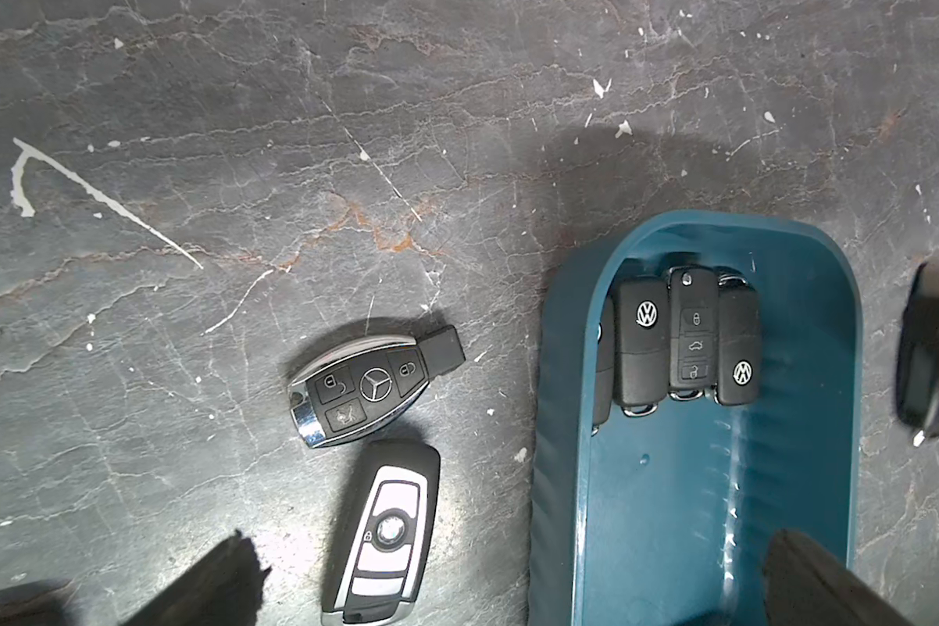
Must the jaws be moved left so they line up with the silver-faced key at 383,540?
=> yep
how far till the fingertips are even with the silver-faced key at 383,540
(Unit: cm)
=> roughly 8.6 centimetres
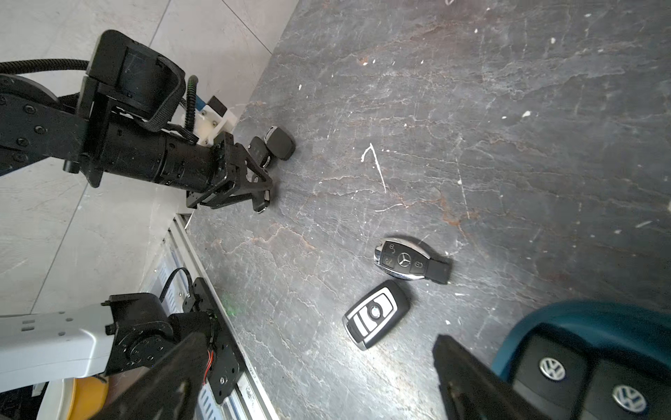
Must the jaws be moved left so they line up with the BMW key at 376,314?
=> nope
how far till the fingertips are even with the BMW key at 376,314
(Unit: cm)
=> roughly 10.6 centimetres
